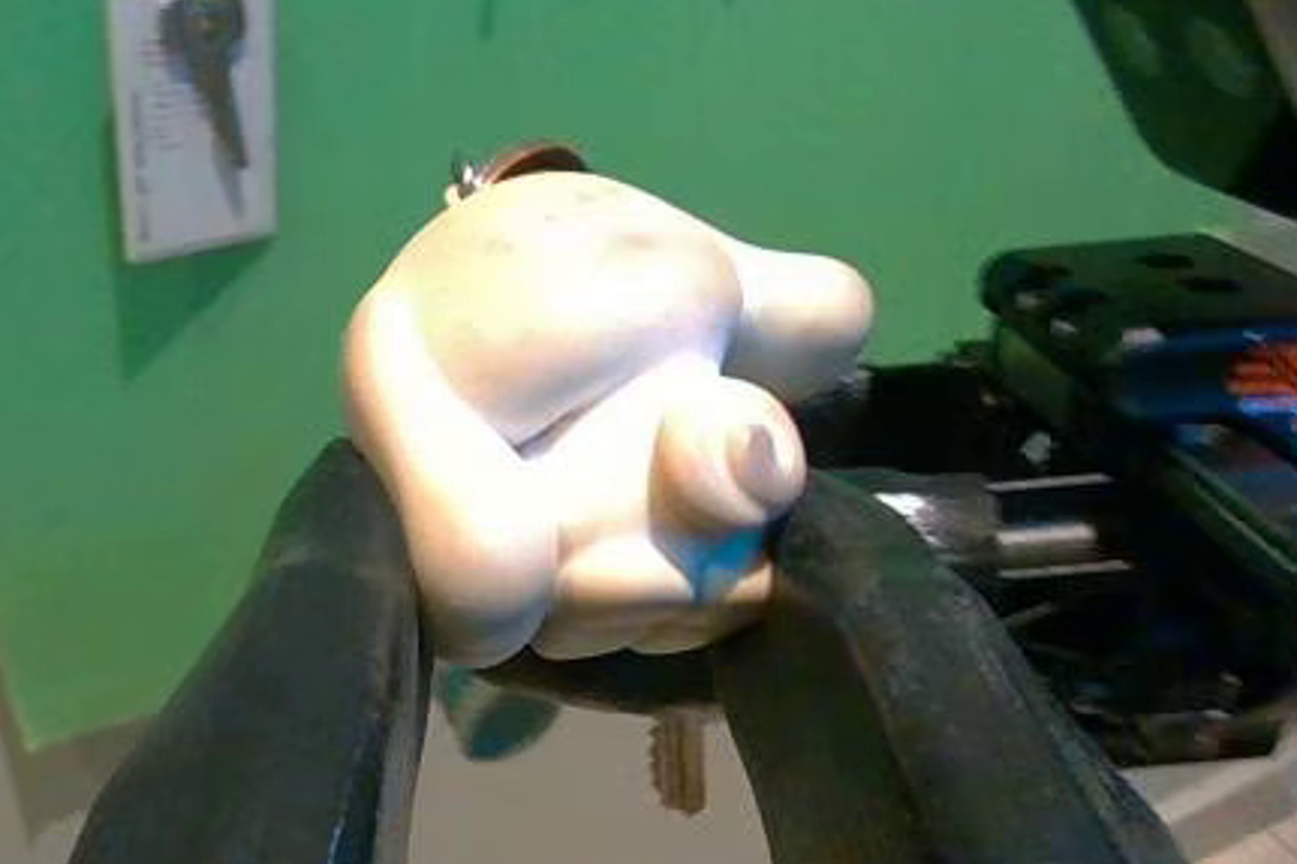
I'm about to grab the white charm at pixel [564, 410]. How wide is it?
3.6 centimeters
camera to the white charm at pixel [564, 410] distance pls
9.2 centimeters
